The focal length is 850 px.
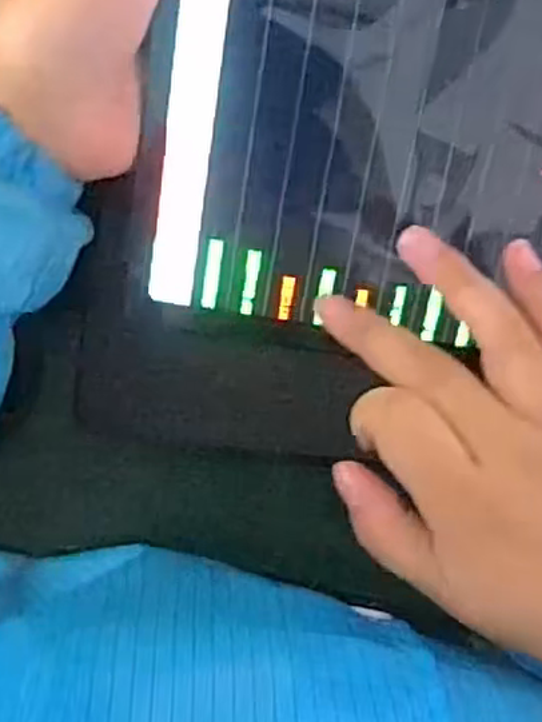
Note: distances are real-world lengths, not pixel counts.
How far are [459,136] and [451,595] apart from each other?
15.5cm

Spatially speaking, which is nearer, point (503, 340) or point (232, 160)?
point (503, 340)

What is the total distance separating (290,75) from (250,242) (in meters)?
0.055

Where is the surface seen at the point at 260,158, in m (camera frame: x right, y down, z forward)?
(-0.003, -0.067, 0.296)

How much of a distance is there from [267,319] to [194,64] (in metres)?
0.087

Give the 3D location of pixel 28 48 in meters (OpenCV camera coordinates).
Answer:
(-0.069, -0.088, 0.257)

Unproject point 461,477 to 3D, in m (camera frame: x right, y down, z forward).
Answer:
(0.058, 0.035, 0.250)

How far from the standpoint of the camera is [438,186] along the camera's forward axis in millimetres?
300

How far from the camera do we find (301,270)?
0.307 m

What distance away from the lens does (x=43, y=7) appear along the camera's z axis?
0.844ft

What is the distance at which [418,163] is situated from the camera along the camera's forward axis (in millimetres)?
298

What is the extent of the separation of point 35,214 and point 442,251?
0.124m

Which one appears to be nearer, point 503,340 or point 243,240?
point 503,340

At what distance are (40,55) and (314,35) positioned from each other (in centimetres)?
8.6

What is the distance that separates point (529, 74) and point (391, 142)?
5.1 centimetres

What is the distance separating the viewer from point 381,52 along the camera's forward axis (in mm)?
287

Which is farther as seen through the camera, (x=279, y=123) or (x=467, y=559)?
(x=279, y=123)

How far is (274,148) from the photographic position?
0.295 meters

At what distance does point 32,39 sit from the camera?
10.12 inches

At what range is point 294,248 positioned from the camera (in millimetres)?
305

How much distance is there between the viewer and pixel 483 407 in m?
0.251
